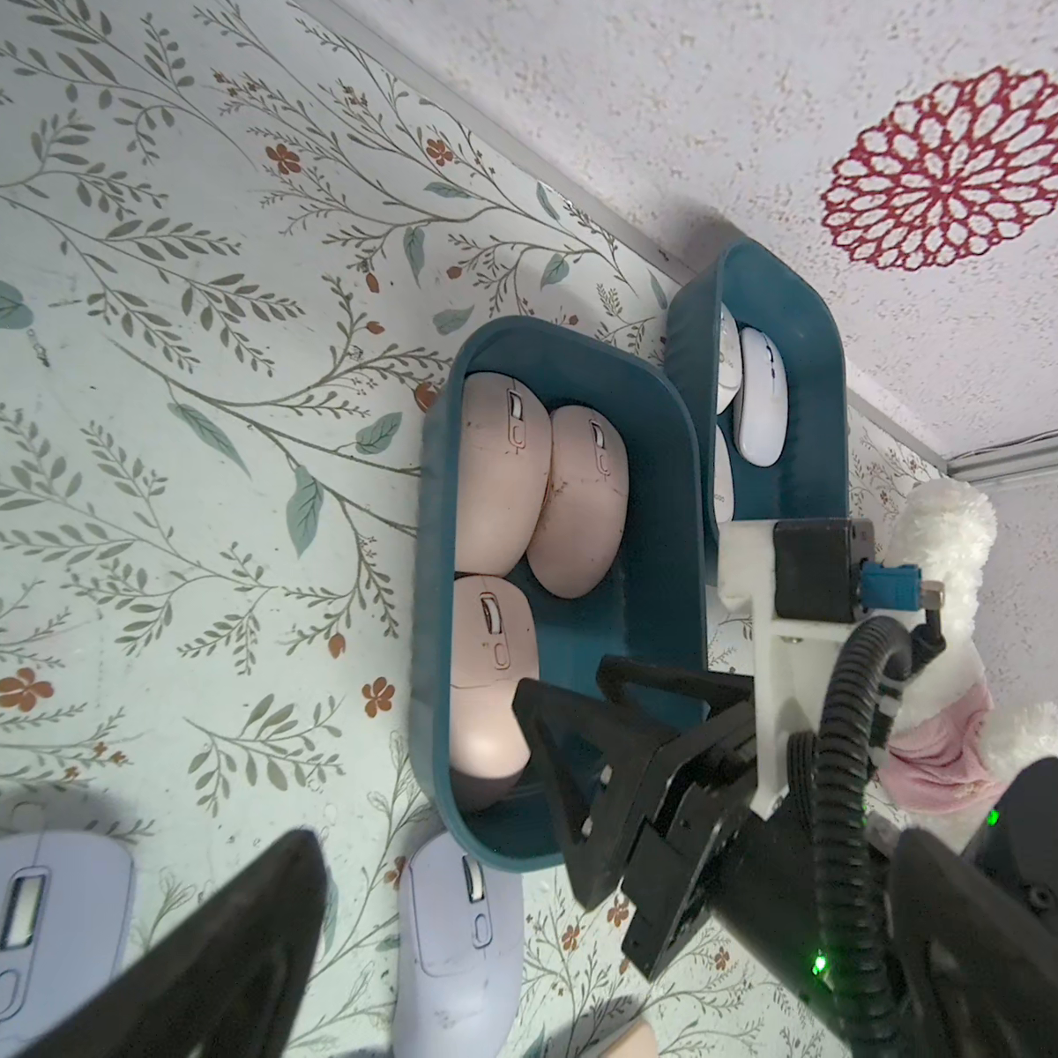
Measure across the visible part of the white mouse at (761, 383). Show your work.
Physical size: about 10.9 cm
Opposite edges: (761, 332), (761, 465)
Apparent size = 465 - 332 = 133 px
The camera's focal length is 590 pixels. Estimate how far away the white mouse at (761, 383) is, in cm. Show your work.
Depth = focal length * physical size / apparent size = 590 * 10.9 / 133 = 48.4 cm
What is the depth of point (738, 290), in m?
0.47
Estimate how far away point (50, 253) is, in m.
0.24
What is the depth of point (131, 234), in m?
0.25
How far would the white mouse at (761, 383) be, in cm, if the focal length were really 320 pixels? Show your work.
Depth = focal length * physical size / apparent size = 320 * 10.9 / 133 = 26.2 cm
